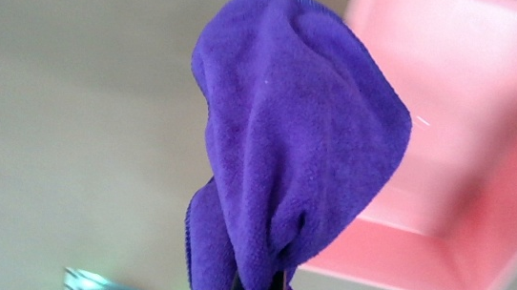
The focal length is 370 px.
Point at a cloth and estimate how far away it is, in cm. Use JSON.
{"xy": [308, 130], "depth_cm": 14.1}
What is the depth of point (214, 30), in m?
0.167
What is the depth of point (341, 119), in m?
0.147
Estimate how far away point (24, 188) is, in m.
0.513
